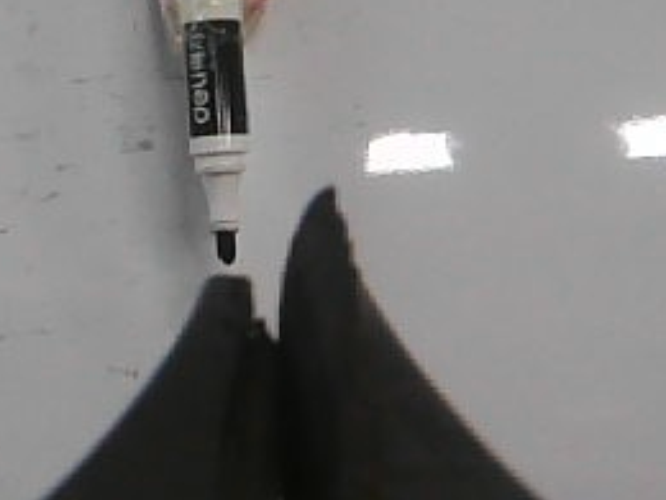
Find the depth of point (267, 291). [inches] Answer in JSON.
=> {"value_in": 12.5}
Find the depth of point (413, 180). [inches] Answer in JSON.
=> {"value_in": 12.6}
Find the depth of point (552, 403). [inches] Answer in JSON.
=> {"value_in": 12.6}
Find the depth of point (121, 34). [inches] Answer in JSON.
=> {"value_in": 12.7}
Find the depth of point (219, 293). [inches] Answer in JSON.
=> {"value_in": 5.1}
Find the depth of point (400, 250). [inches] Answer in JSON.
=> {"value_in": 12.6}
